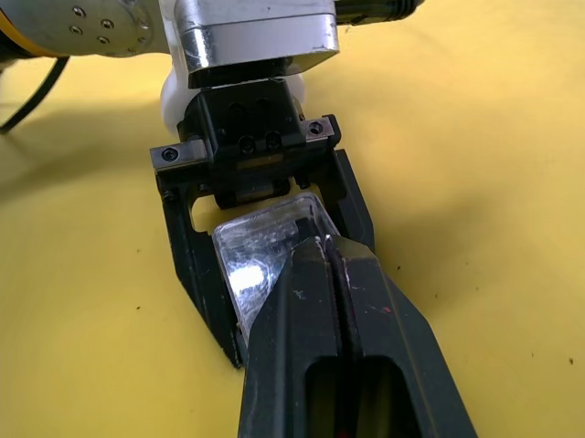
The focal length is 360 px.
The range from the camera to pixel 271,33 is 3 inches.
In camera coordinates, pixel 259,250 has a depth of 4 inches.
Going straight from pixel 259,250 to pixel 348,268 covers 2 inches.
